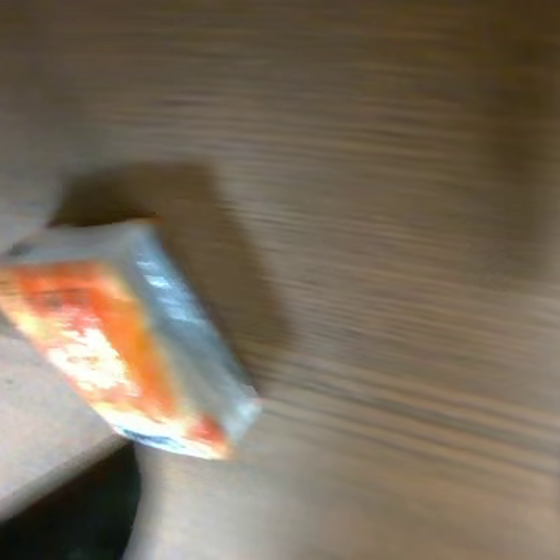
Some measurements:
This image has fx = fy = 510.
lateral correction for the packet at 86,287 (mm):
64 to the left
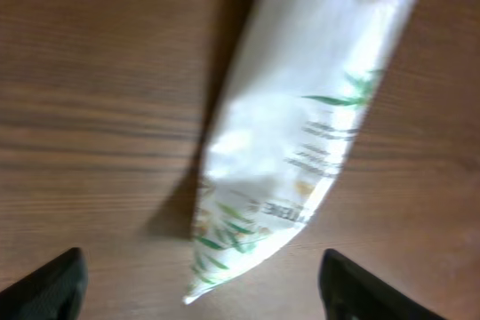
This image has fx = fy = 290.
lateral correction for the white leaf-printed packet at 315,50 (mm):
47 to the right
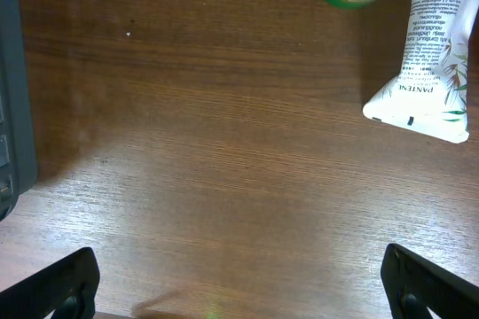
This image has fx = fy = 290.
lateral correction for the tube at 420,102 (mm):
127 to the right
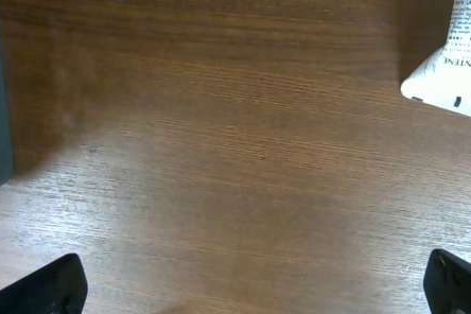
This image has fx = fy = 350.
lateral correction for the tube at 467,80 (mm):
126 to the right
